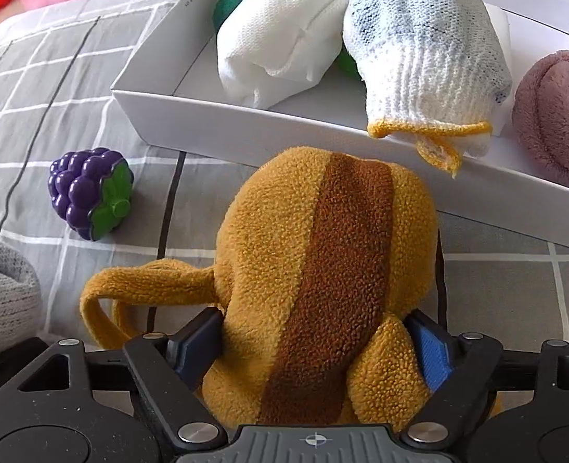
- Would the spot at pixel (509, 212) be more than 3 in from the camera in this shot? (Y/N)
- Y.
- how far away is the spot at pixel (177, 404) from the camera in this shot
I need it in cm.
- I'd estimate 6.7 cm.
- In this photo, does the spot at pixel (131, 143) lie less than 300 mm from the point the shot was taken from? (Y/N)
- Y.
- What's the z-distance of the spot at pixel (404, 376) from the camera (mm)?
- 99 mm, roughly.
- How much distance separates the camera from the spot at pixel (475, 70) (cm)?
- 13.5 cm or so.
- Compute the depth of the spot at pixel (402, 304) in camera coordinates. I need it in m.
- Estimated at 0.113 m.
